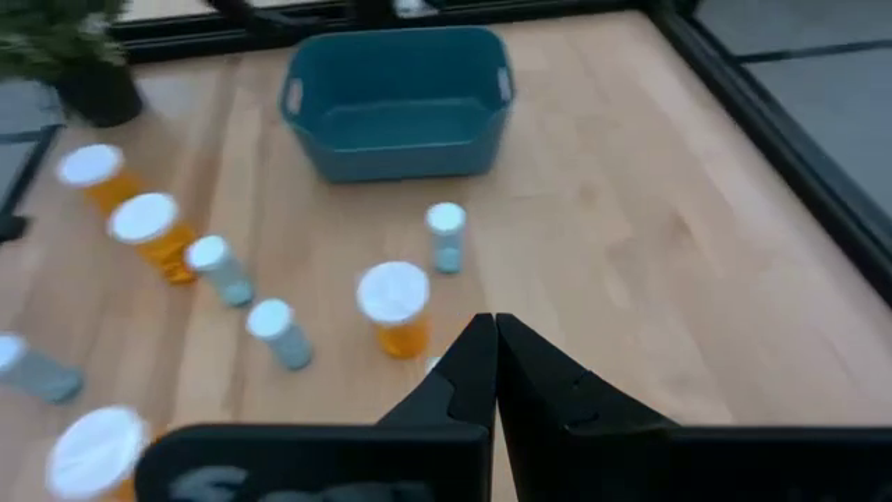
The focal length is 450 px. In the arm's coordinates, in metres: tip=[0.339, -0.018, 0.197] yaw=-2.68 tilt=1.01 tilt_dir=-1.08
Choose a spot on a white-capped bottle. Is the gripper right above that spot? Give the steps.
White-capped bottle: at (212, 260)
Where the gripper would land: (481, 487)
Gap right in the image ≈ -0.180 m
Gap up in the image ≈ 0.132 m
Image right, in the arm's axes = (cos(yaw), sin(yaw)) = (cos(-2.68), sin(-2.68)) = (-0.895, -0.445)
Image up, in the arm's axes = (-sin(yaw), cos(yaw)) = (0.445, -0.895)
Move = gap right × image right + gap up × image up = -0.180 × (-0.895, -0.445) + 0.132 × (0.445, -0.895) = (0.220, -0.038) m
Target = tip + move = (0.339, -0.018) + (0.220, -0.038) = (0.559, -0.056) m
Length of the move = √(0.220² + (-0.038)²) = 0.223 m
Lined up (within 0.02 m)? 0.223 ≥ 0.02, so no
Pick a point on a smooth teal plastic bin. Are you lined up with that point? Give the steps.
Smooth teal plastic bin: at (397, 95)
Where the gripper would land: (481, 487)
Gap right in the image ≈ -0.074 m
Gap up in the image ≈ 0.380 m
Image right, in the arm's axes = (cos(yaw), sin(yaw)) = (cos(-2.68), sin(-2.68)) = (-0.895, -0.445)
Image up, in the arm's axes = (-sin(yaw), cos(yaw)) = (0.445, -0.895)
Move = gap right × image right + gap up × image up = -0.074 × (-0.895, -0.445) + 0.380 × (0.445, -0.895) = (0.235, -0.307) m
Target = tip + move = (0.339, -0.018) + (0.235, -0.307) = (0.574, -0.325) m
Length of the move = √(0.235² + (-0.307)²) = 0.387 m
Lined up (within 0.02 m)? 0.387 ≥ 0.02, so no
